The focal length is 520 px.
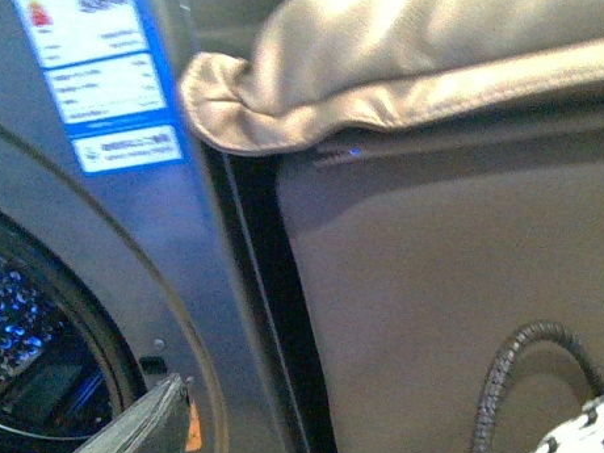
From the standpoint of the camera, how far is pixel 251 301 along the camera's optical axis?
0.351 metres

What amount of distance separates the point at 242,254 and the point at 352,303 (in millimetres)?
81

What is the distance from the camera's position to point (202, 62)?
28.9 cm

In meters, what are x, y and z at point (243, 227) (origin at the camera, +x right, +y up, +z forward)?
(-0.037, -0.001, 0.341)

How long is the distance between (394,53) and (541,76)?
2.93 inches

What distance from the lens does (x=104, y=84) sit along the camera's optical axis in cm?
29.9

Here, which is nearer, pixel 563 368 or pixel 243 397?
pixel 563 368

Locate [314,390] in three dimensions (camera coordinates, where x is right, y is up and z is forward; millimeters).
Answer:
(10, -133, 415)

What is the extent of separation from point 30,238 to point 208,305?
0.128m

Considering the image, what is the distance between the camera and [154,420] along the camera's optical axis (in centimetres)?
8.7

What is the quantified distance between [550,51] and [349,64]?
10.0 centimetres

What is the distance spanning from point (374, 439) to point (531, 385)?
0.131m

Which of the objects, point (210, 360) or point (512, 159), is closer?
point (512, 159)

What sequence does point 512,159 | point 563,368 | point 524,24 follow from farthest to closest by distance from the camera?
point 563,368
point 512,159
point 524,24

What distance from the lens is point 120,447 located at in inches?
3.11

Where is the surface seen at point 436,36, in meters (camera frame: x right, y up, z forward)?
(0.069, 0.097, 0.269)

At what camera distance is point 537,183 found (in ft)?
0.950

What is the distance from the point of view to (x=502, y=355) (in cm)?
25.6

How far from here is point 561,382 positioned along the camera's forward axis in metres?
0.339

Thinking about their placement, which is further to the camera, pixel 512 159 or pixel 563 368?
pixel 563 368

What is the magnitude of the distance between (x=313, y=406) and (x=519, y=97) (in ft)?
0.928

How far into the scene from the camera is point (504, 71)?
10.02 inches

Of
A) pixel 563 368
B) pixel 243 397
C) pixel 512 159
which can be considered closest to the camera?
pixel 512 159
